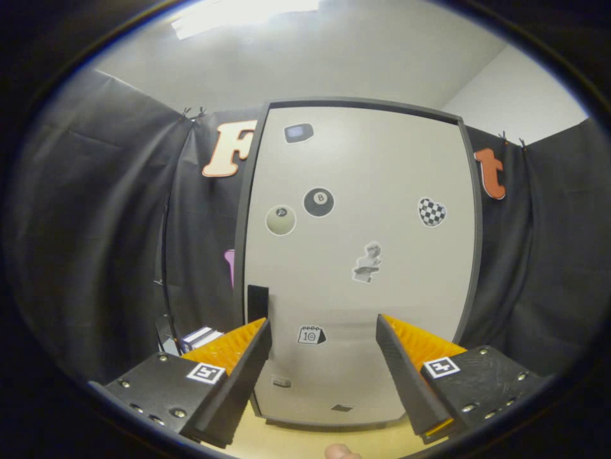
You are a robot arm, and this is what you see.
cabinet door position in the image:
column 357, row 255
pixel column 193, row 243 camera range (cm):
77.0
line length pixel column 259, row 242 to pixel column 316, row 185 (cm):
12.3
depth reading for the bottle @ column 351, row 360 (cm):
Can't see any bottle
